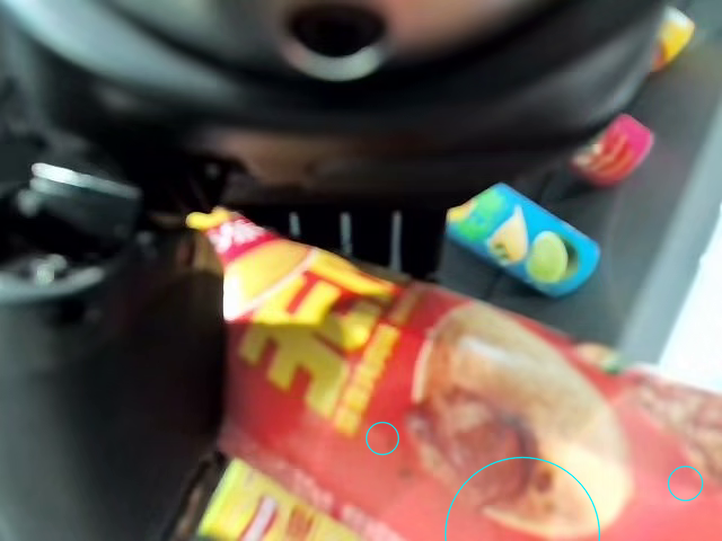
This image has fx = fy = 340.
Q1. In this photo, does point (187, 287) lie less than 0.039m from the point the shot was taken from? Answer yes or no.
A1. no

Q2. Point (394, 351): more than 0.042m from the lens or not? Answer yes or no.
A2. yes

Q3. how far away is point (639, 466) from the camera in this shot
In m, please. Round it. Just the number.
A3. 0.06

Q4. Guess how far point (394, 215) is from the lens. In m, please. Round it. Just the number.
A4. 0.10

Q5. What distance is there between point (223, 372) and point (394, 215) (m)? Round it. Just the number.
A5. 0.06

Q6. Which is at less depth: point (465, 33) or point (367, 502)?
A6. point (465, 33)

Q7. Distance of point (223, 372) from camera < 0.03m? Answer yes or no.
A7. no

